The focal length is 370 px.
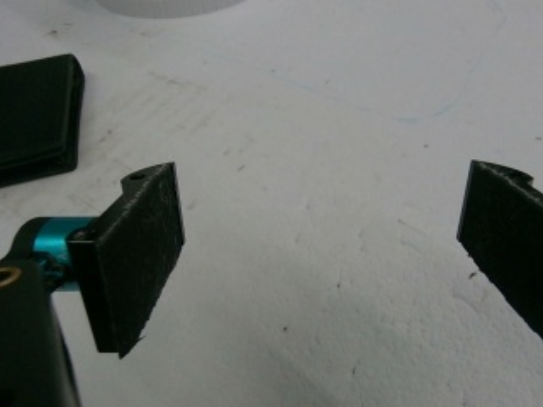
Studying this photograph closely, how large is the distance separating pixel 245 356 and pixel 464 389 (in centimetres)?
7.7

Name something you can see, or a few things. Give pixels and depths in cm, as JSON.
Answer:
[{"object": "wallet", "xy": [0, 119], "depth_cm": 20.7}]

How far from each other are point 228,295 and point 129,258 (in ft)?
0.26

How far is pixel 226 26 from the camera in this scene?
0.29 meters

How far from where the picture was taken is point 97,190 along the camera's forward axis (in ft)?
0.63

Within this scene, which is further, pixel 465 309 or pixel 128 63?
pixel 128 63

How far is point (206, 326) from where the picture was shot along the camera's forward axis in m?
0.14

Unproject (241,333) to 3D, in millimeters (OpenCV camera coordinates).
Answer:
(-11, 50, 142)

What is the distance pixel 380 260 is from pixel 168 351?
92mm

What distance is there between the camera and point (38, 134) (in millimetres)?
197

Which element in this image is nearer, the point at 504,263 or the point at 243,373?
the point at 504,263

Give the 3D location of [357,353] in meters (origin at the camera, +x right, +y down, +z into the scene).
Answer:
(0.031, 0.055, 0.133)

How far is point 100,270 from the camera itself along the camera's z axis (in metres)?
0.07

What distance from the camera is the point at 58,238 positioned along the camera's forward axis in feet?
0.26

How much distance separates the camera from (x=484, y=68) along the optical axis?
0.750 feet

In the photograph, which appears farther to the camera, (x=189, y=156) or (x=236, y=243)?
(x=189, y=156)

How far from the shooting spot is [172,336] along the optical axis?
0.471ft

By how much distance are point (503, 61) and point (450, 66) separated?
0.04m
